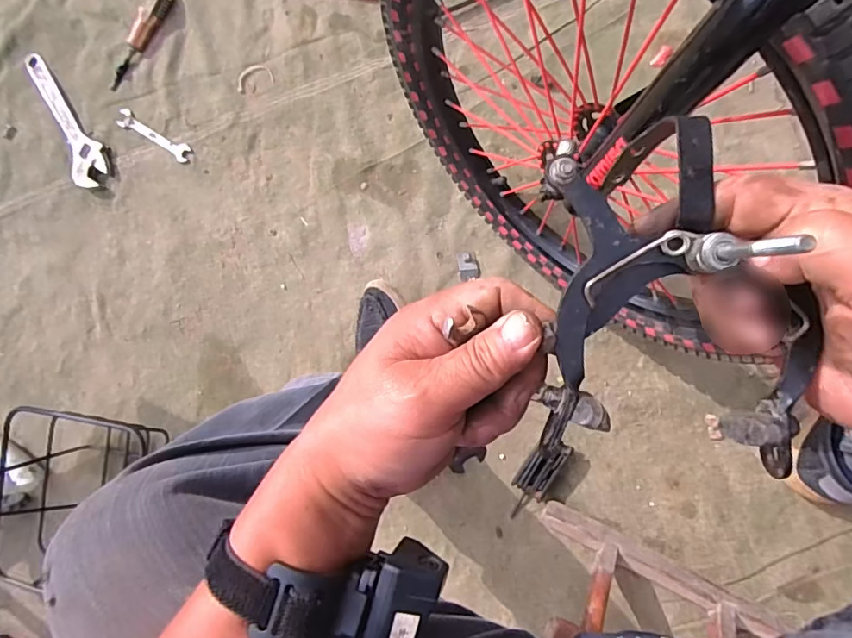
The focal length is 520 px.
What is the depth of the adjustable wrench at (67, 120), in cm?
86.0
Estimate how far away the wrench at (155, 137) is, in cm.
84.0
